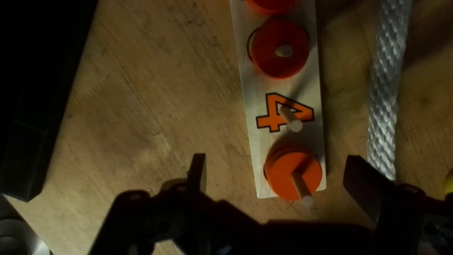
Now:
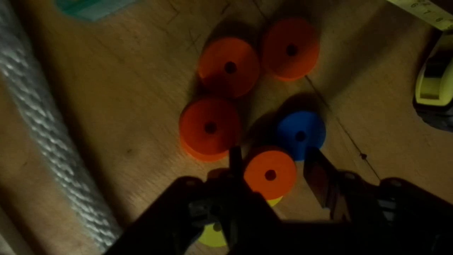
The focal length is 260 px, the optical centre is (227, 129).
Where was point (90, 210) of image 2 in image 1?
[389, 141]
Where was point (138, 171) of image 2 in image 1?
[423, 120]
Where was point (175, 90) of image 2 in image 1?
out of view
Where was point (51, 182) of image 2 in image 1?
[353, 111]
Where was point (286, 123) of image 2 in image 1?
out of view
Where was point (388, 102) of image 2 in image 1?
out of view
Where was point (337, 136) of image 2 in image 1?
out of view
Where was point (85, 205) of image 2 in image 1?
[388, 135]
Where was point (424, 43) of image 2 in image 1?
out of view
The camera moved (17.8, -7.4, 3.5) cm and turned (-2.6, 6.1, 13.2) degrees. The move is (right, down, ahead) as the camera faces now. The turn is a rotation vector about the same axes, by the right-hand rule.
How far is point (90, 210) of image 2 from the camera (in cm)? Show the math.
Match in image 1: (389, 141)
Lens distortion: small
With the camera's turn undone = (389, 141) rotated by (2.6, -6.1, -13.2) degrees = (351, 97)
Parallax in x = 351 - 90 = 261 px
Pixels from centre = 351 - 227 = 124 px
Depth = (focal length * move right - pixels from centre * move ahead) / parallax = (260 * 17.8 - 124 * 3.5) / 261 = (4628 - 434) / 261 = 4194 / 261 = 16.1 cm
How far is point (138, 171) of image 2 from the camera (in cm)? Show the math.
Match in image 1: (423, 120)
Lens distortion: small
With the camera's turn undone = (423, 120) rotated by (2.6, -6.1, -13.2) degrees = (376, 71)
Parallax in x = 376 - 138 = 238 px
Pixels from centre = 376 - 227 = 149 px
Depth = (focal length * move right - pixels from centre * move ahead) / parallax = (260 * 17.8 - 149 * 3.5) / 238 = (4628 - 521.5) / 238 = 4106.5 / 238 = 17.3 cm
